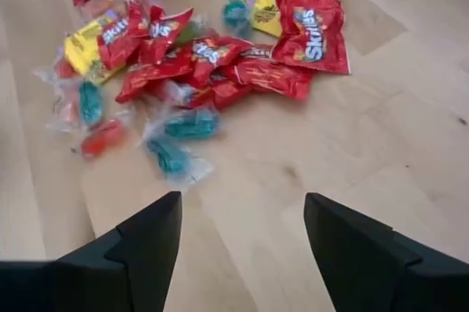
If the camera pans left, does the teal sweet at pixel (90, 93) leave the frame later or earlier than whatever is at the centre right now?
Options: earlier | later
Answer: later
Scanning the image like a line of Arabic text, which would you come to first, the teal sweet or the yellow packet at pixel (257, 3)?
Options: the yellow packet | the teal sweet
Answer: the yellow packet
